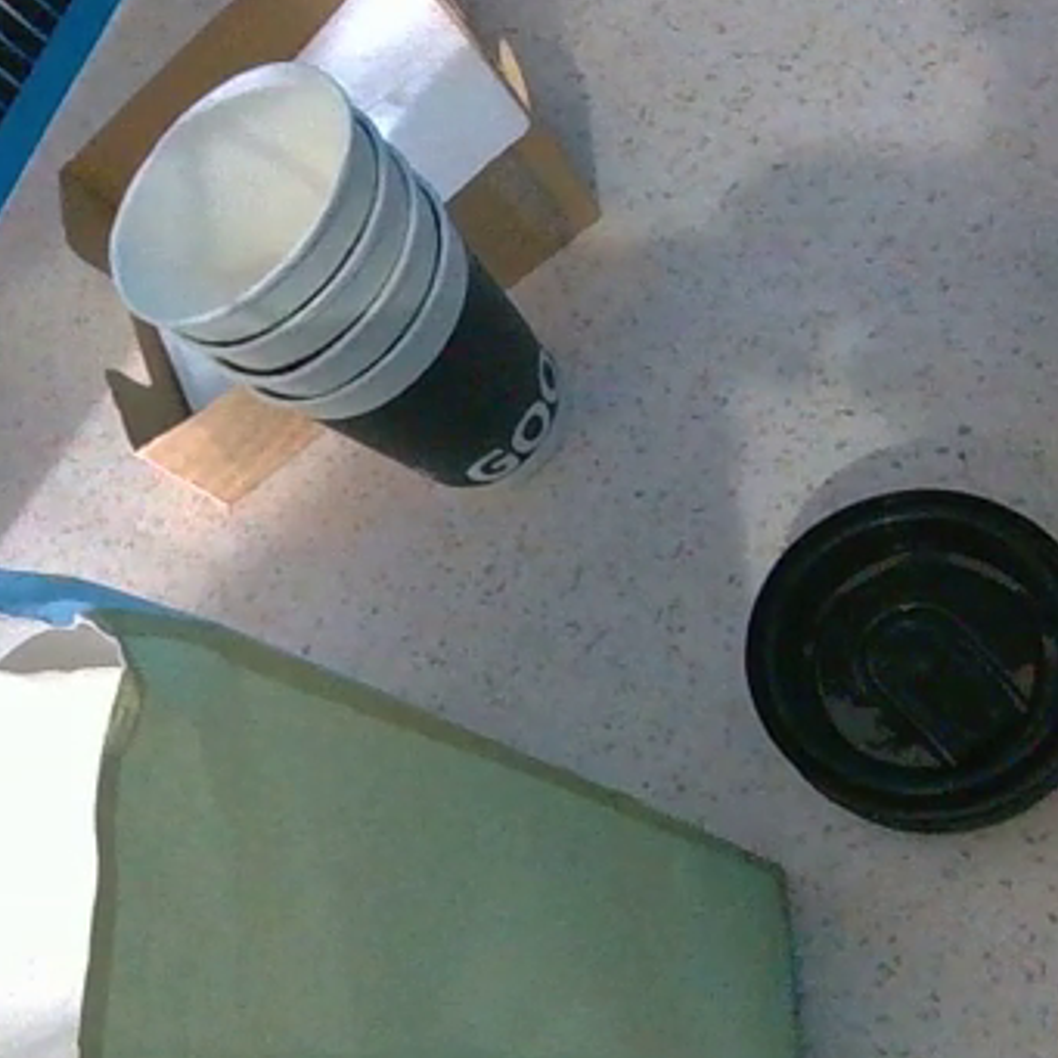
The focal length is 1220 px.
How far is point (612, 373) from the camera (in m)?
0.46
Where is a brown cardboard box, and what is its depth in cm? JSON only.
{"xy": [525, 200], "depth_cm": 47.3}
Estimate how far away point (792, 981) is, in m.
0.34
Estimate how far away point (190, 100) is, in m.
0.62
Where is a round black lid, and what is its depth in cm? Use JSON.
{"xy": [926, 634], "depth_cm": 33.6}
